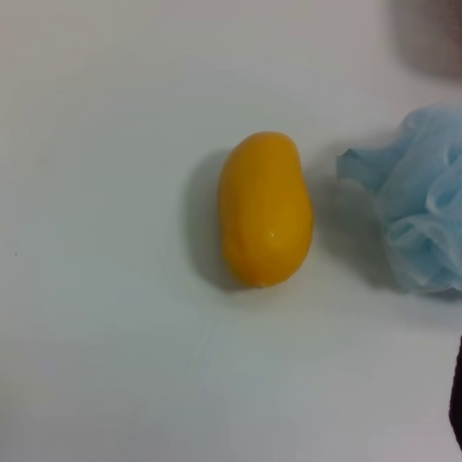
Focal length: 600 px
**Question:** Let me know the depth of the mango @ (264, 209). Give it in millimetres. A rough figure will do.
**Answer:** approximately 295 mm

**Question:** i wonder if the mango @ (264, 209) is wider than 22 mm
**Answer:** yes

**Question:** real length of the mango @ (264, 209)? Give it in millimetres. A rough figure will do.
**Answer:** approximately 83 mm

